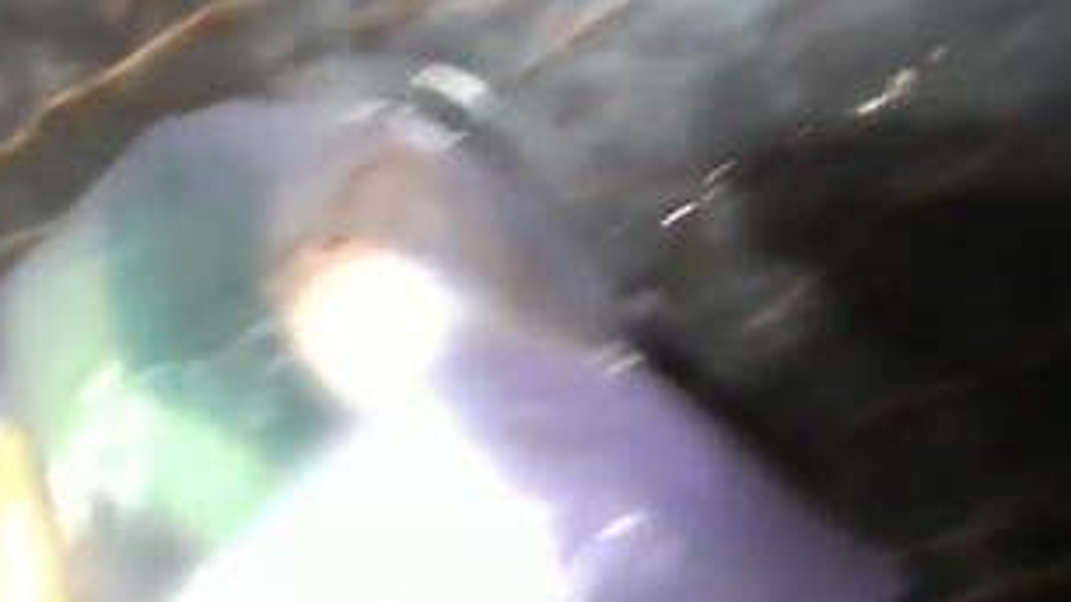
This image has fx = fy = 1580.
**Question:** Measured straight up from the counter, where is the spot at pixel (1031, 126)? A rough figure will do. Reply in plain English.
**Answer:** Its height is 0 mm.

